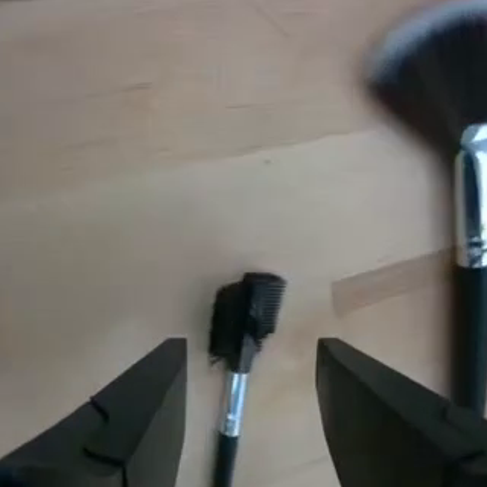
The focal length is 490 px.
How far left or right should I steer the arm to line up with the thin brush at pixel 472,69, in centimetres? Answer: right: 6.9 cm
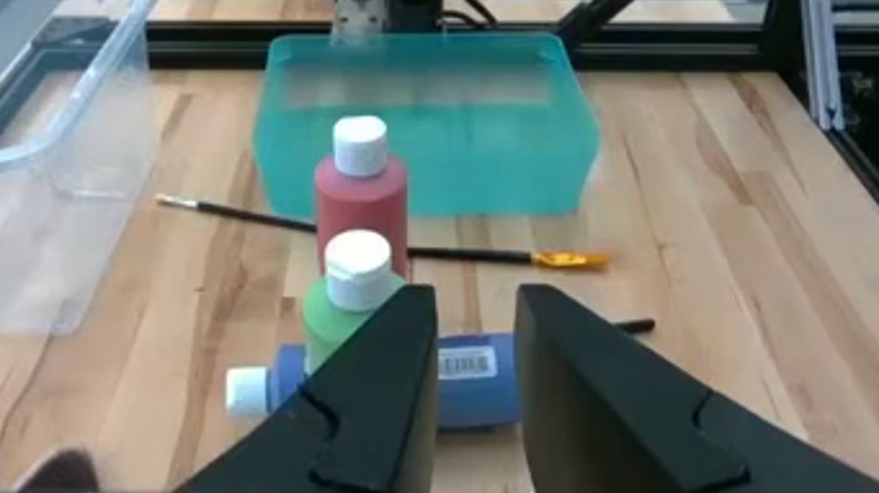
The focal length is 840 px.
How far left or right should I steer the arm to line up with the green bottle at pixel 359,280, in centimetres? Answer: left: 2.9 cm
